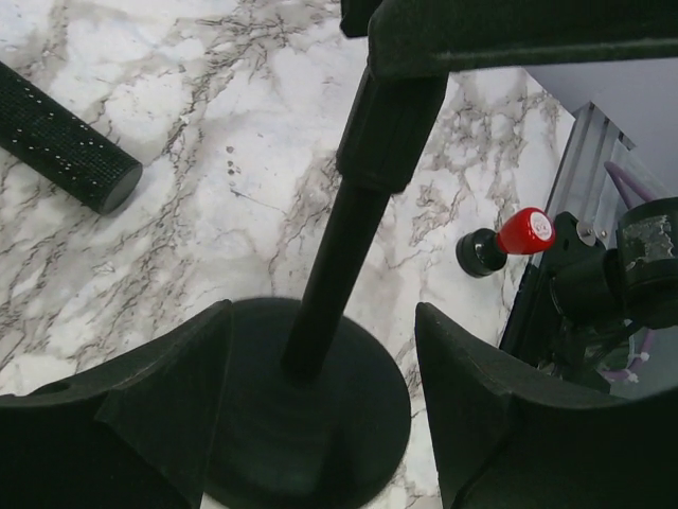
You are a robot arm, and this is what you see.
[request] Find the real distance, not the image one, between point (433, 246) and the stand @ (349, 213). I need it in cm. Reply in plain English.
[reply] They're about 24.2 cm apart.
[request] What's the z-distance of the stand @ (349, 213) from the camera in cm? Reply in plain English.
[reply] The depth is 13.2 cm.
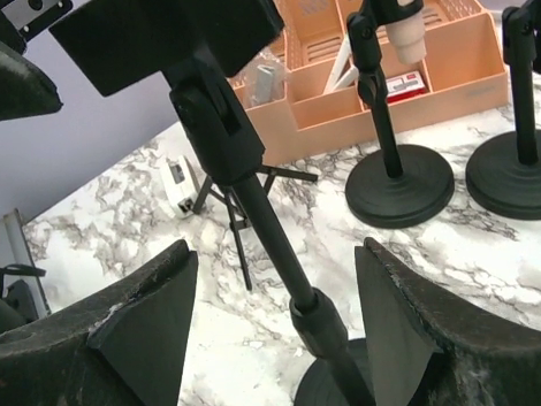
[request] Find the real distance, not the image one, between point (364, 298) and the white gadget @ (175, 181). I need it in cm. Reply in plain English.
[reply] They're about 48.4 cm apart.
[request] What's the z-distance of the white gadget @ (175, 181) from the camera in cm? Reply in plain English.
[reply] The depth is 58.8 cm.
